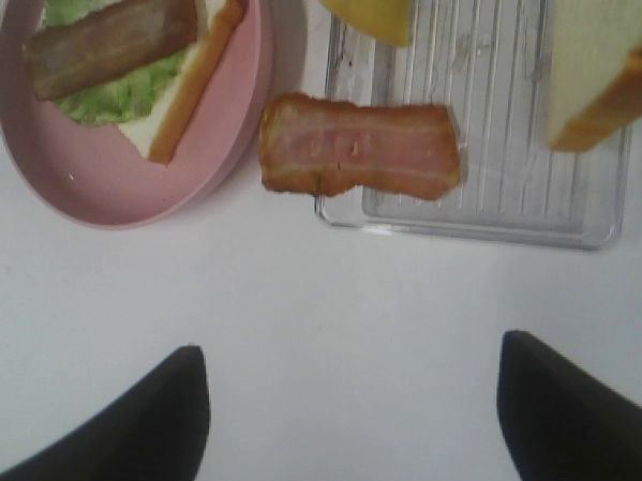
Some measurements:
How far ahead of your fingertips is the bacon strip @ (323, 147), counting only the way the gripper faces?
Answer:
139mm
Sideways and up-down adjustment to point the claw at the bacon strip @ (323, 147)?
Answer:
6mm to the left and 24mm up
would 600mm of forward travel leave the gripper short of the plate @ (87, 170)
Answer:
no
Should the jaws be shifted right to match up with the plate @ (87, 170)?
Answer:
no
